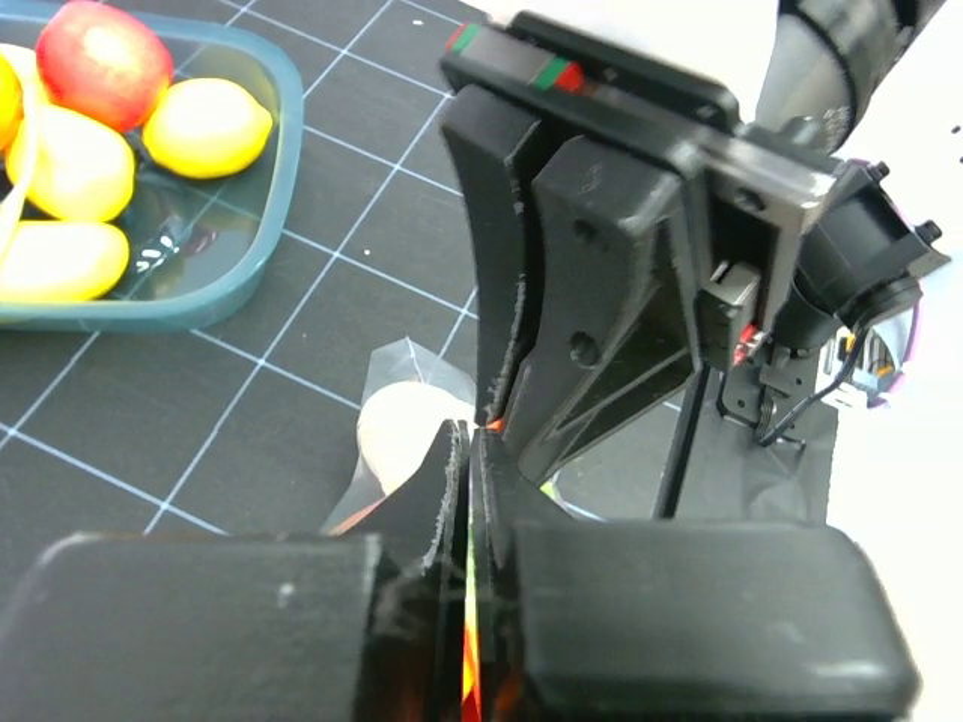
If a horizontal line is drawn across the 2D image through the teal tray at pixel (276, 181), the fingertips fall below it.
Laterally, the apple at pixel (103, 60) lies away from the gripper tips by 23.9 cm to the left.
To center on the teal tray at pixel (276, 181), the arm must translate left.
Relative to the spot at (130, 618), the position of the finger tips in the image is higher.
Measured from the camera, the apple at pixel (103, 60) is 37.7 cm away.
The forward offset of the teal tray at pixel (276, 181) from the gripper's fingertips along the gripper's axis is 25.4 cm.
